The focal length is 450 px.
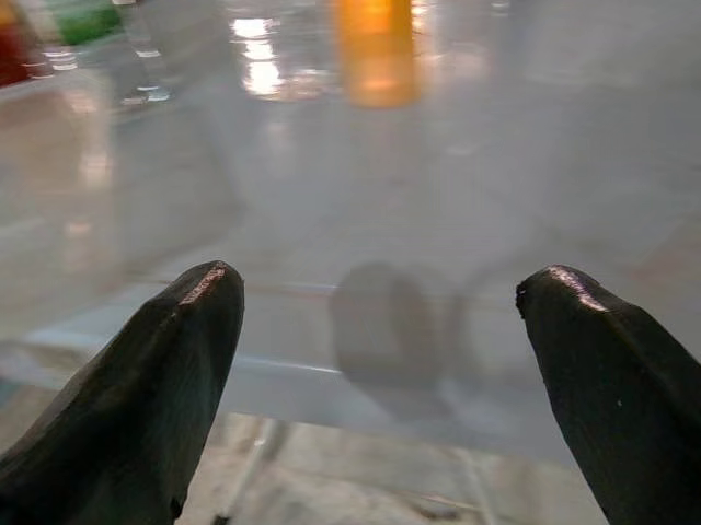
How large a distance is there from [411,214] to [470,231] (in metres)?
0.025

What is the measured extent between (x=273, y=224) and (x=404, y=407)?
0.098 metres

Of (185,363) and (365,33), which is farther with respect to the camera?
(365,33)

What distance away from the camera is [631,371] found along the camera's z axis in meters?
0.067

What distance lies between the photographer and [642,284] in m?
0.131

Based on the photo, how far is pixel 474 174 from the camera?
0.188m

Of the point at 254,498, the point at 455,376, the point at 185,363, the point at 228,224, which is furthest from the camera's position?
the point at 254,498

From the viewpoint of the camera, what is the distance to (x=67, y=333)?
0.539 ft

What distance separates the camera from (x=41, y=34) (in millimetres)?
282

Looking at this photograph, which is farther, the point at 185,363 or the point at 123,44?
the point at 123,44

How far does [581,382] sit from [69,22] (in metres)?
0.343

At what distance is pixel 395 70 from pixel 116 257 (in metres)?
0.178

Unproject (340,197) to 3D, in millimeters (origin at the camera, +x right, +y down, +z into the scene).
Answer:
(-5, -28, 194)

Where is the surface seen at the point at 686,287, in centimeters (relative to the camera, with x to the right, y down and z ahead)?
(9.7, 0.8, 12.8)

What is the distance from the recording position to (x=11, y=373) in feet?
0.559

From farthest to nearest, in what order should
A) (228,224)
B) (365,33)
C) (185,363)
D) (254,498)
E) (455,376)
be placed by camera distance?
(254,498)
(365,33)
(228,224)
(455,376)
(185,363)

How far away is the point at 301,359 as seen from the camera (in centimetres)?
13.8

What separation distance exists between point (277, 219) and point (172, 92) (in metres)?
0.200

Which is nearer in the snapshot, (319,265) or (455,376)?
(455,376)

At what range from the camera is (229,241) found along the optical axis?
7.29 inches

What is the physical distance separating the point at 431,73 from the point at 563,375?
23.1 centimetres

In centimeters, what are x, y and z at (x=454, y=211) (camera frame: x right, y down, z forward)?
(4.0, -1.9, 17.2)

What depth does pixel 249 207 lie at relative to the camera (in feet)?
0.661
